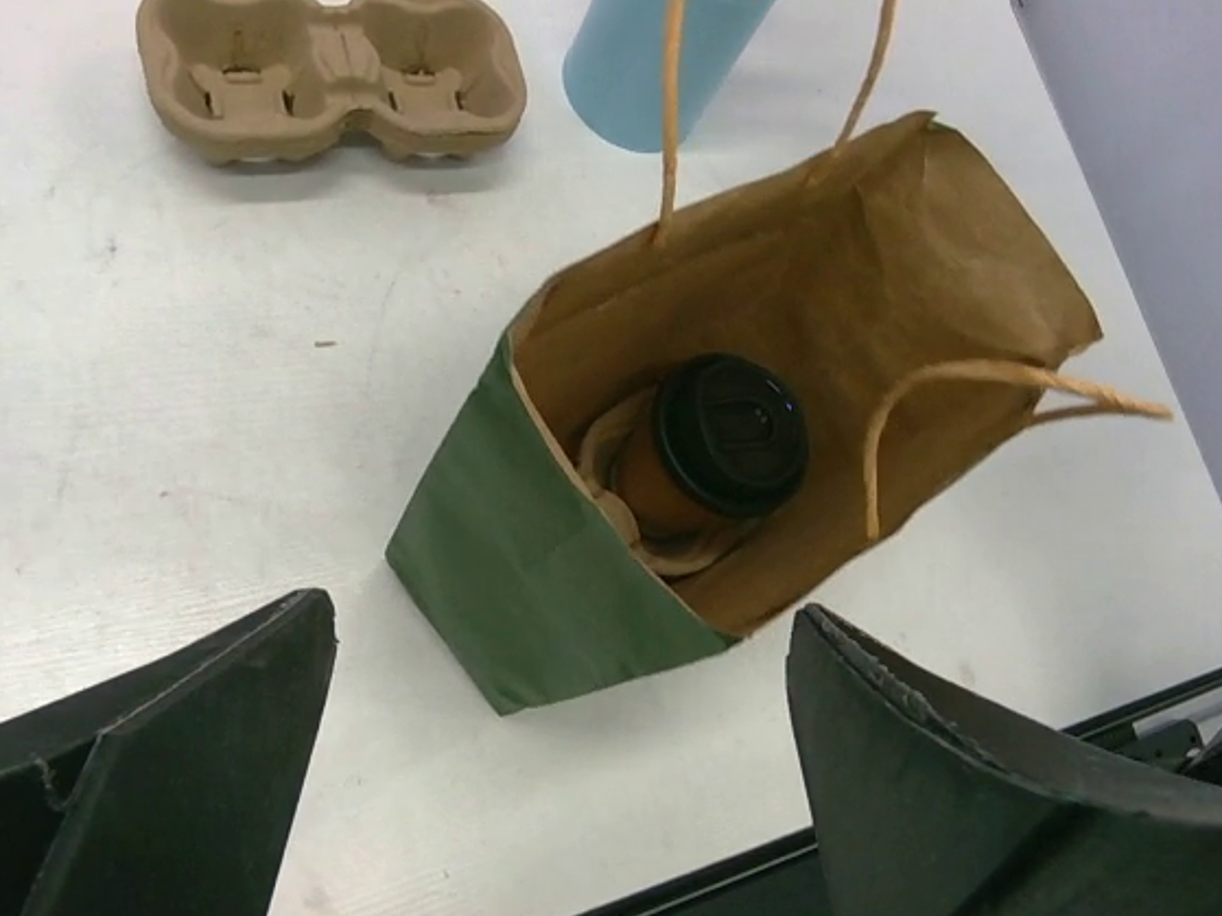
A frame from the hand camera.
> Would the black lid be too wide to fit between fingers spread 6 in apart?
no
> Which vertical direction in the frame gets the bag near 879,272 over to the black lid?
down
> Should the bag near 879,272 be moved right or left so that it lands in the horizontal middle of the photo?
left
